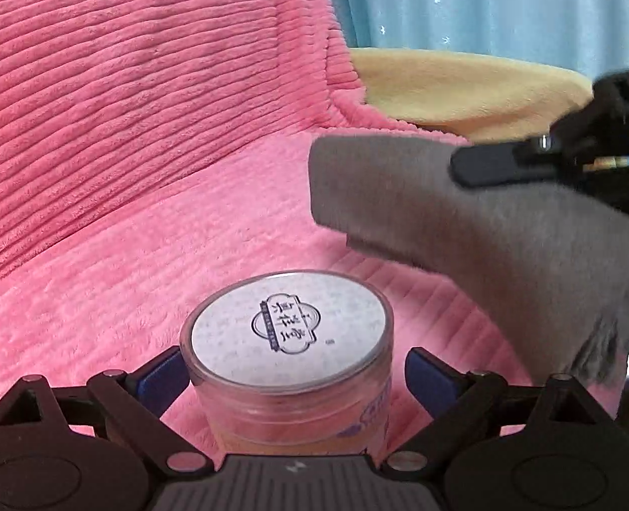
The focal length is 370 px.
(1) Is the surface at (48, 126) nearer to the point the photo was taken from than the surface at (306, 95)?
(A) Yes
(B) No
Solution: (A) Yes
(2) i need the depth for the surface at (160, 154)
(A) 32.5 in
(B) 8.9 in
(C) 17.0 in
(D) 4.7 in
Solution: (C) 17.0 in
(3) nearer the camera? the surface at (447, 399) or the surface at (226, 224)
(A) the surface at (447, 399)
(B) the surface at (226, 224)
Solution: (A) the surface at (447, 399)
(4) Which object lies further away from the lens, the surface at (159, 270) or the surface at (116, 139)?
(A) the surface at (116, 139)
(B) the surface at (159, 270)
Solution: (A) the surface at (116, 139)
